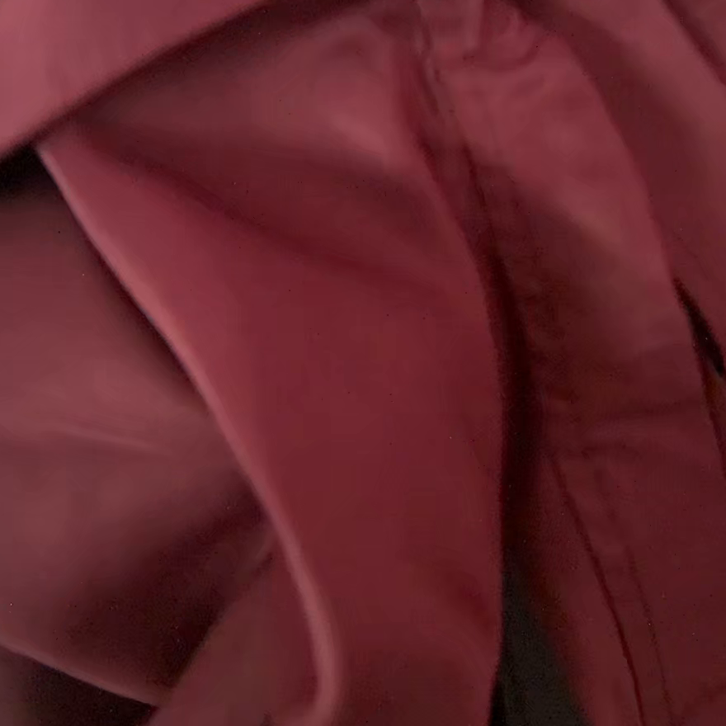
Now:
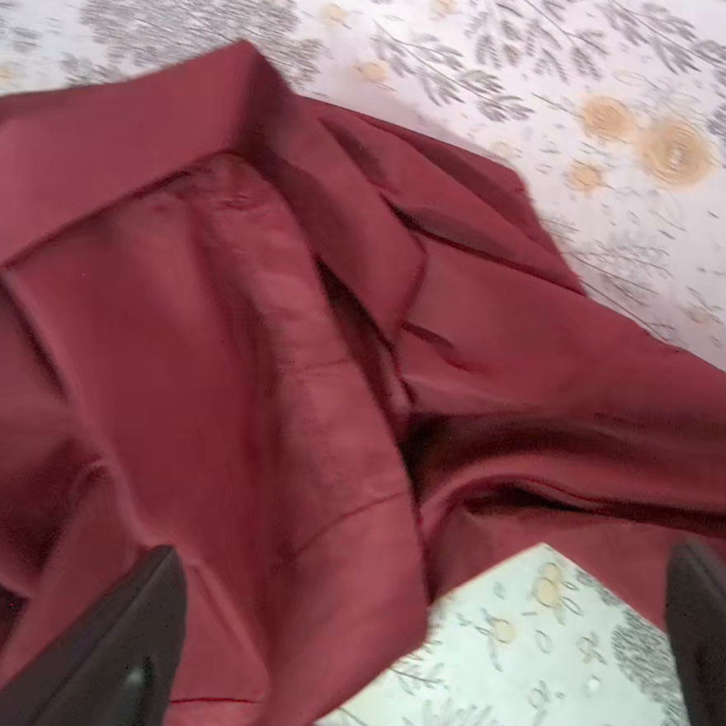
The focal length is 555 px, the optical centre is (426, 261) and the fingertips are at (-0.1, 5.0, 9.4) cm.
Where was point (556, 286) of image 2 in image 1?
out of view
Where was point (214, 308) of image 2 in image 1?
[445, 267]
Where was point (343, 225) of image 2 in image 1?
[666, 128]
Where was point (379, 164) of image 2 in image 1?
[706, 32]
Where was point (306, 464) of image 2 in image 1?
[597, 607]
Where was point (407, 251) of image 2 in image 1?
out of view
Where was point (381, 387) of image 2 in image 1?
out of view
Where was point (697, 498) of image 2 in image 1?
out of view
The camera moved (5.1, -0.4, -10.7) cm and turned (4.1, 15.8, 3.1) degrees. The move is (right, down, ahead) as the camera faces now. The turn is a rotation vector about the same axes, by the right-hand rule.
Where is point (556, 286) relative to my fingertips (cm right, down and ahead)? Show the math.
In image 1: out of view, so can't triangulate
Depth by eye: about 25.9 cm
Right of the camera = (x - centre x) * depth / focal length = (556 - 426) * 25.9 / 555 = 6.1 cm
Down from the camera = (y - centre y) * depth / focal length = (286 - 261) * 25.9 / 555 = 1.2 cm
Offset = (right, down, depth) - fingertips = (6.1, 1.2, 25.9) - (-0.1, 5.0, 9.4) = (6.2, -3.8, 16.5) cm
Between the fingers? no
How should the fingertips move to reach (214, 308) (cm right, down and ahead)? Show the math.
In image 1: (445, 267)
Lens distortion: small
Without the rotation = (445, 267) rotated by (-4.1, -15.8, -3.1) degrees = (291, 311)
Shift in x = 291 - 214 = 77 px
Pixels from centre = 291 - 426 = -135 px
Depth = (focal length * move right - pixels from centre * move ahead) / shift = (555 * 5.1 - (-135) * (-10.7)) / 77 = (2830.5 - 1444.5) / 77 = 1386 / 77 = 18.0 cm
Right of the camera = (x - centre x) * depth / focal length = (214 - 426) * 18.0 / 555 = -6.9 cm
Down from the camera = (y - centre y) * depth / focal length = (308 - 261) * 18.0 / 555 = 1.5 cm
Offset = (right, down, depth) - fingertips = (-6.9, 1.5, 18.0) - (-0.1, 5.0, 9.4) = (-6.8, -3.5, 8.6) cm
Between the fingers? no
